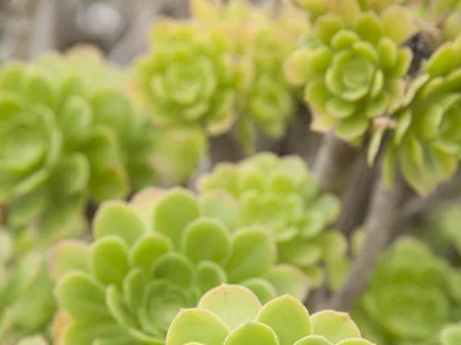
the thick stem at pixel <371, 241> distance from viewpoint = 61.0cm
